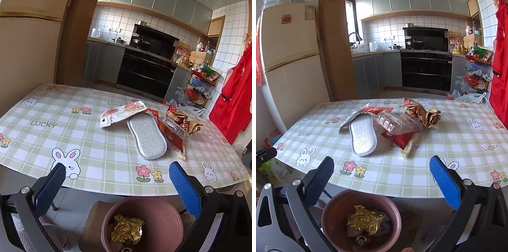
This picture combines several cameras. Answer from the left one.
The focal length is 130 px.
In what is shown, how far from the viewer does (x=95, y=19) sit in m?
1.956

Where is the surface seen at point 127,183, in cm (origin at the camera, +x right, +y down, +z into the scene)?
(0.6, 13.5, 27.9)

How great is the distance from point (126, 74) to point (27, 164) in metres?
2.128

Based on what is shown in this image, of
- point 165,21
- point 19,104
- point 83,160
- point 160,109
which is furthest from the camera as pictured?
point 165,21

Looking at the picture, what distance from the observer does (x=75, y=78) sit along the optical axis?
0.972 metres

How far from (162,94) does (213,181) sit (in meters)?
2.048

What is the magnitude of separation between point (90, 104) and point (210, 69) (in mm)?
1628

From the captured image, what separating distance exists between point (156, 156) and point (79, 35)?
92.9 centimetres

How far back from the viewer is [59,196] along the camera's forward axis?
589mm

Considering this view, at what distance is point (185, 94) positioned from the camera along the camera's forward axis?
1677 mm

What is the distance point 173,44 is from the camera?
6.747ft

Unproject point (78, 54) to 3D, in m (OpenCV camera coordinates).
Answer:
(-0.363, -0.566, 0.850)

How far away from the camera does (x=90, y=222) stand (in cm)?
45.1

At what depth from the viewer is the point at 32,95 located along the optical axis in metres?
0.466

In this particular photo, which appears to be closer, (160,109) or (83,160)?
(83,160)

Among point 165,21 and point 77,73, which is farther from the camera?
point 165,21

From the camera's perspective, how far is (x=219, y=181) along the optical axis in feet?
1.169

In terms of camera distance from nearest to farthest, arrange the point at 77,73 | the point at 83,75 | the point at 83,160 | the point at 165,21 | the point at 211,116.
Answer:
the point at 83,160 < the point at 77,73 < the point at 211,116 < the point at 83,75 < the point at 165,21

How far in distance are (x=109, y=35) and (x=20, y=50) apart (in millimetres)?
2370

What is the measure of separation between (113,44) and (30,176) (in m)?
2.155

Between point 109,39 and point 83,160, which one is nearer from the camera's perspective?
point 83,160

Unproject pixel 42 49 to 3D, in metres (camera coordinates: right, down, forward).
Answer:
(-0.440, -0.415, 0.489)

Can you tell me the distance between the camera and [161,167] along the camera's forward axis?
0.351 metres
